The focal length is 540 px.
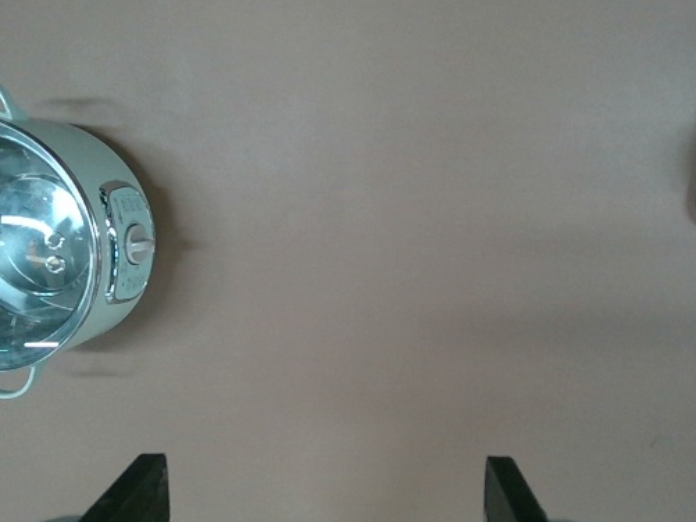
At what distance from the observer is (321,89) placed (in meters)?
0.587

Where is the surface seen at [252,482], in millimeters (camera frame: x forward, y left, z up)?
(665, 120, -278)

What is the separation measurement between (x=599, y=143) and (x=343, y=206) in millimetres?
282

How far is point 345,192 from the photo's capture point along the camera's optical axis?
60.2 cm

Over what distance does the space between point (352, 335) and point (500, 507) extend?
497mm

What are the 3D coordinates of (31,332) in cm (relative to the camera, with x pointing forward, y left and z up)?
(55.9, 32.8, -7.5)

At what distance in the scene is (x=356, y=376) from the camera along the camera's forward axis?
2.077ft

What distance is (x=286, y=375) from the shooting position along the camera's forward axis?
640 millimetres

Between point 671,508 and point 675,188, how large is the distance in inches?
15.14

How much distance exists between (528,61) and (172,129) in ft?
1.281

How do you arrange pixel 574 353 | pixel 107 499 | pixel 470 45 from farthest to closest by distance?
pixel 574 353
pixel 470 45
pixel 107 499

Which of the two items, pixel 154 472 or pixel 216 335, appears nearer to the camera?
pixel 154 472

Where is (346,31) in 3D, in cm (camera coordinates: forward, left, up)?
(57.6, 0.1, 24.2)

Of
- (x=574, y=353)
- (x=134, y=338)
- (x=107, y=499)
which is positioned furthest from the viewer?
(x=134, y=338)

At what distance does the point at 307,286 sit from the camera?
0.621 meters

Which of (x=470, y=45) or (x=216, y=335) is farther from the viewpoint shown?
(x=216, y=335)

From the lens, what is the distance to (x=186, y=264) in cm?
62.9

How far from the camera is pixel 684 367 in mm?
600

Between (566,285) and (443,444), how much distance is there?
23.7 centimetres

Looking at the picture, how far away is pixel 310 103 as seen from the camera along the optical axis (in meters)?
0.590

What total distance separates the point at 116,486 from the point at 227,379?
0.533 m

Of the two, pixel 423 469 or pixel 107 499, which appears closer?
pixel 107 499

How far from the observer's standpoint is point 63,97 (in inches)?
24.02
